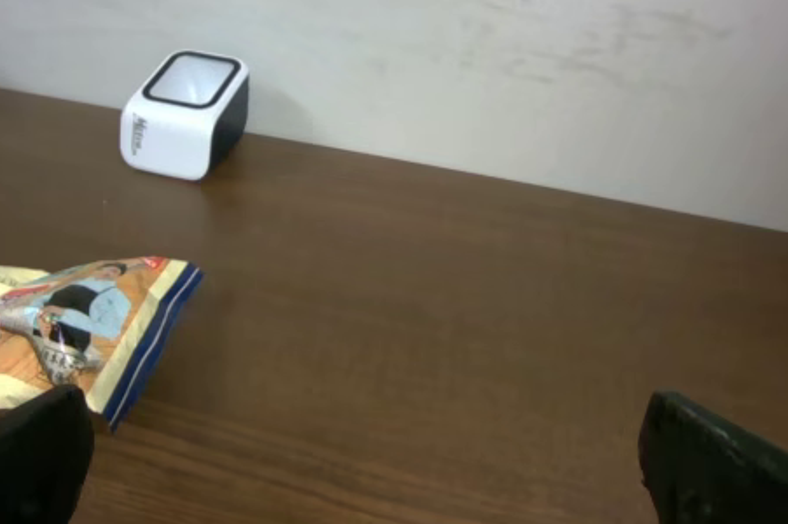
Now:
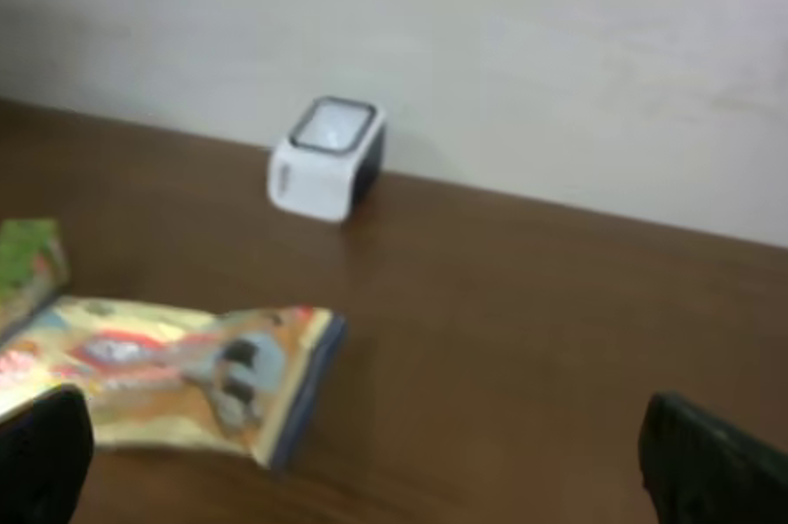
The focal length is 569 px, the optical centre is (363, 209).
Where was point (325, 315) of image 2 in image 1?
[179, 264]
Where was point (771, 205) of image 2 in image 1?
[611, 163]
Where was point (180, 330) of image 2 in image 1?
[4, 286]
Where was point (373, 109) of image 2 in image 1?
[236, 63]
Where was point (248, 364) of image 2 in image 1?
[85, 310]
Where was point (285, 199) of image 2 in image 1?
[138, 157]
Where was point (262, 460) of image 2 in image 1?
[97, 407]
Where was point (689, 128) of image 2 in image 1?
[540, 89]
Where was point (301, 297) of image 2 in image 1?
[152, 251]
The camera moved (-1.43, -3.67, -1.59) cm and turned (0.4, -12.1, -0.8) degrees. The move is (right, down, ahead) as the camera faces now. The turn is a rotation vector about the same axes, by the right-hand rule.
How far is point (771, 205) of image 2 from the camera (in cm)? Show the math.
Match in image 1: (611, 163)
Lens distortion: small
Without the rotation = (611, 163) rotated by (-0.4, 12.1, 0.8) degrees = (772, 166)
Shift in y = 166 - 205 = -39 px
Pixels from centre = 166 - 209 = -43 px
Depth = (focal length * move down - pixels from centre * move ahead) / shift = (569 * (-3.67) - (-43) * (-1.59)) / (-39) = (-2088.23 - 68.37) / (-39) = -2156.6 / (-39) = 55.3 cm
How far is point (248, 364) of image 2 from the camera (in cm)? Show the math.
Match in image 1: (85, 310)
Lens distortion: small
Without the rotation = (85, 310) rotated by (-0.4, 12.1, 0.8) degrees = (220, 304)
Shift in y = 304 - 364 = -60 px
Pixels from centre = 304 - 209 = 95 px
Depth = (focal length * move down - pixels from centre * move ahead) / shift = (569 * (-3.67) - 95 * (-1.59)) / (-60) = (-2088.23 - (-151.05)) / (-60) = -1937.18 / (-60) = 32.3 cm
